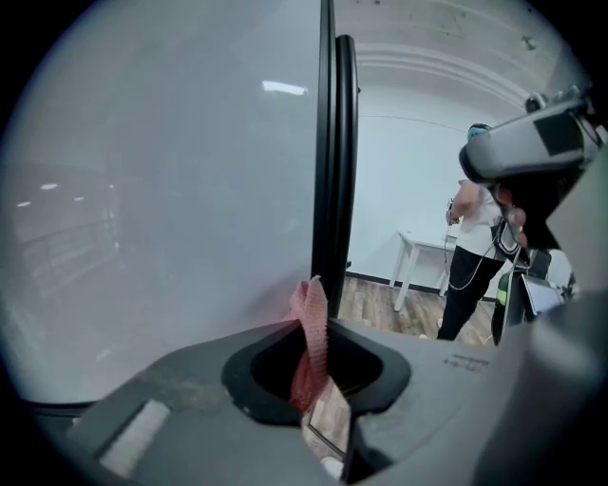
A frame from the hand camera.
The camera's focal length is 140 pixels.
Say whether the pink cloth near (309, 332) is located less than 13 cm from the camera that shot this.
yes
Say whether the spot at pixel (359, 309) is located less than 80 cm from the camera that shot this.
no
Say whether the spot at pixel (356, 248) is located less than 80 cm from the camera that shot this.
no
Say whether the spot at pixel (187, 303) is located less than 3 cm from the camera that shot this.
no
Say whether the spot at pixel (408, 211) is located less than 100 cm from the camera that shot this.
no
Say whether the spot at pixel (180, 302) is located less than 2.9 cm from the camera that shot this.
no
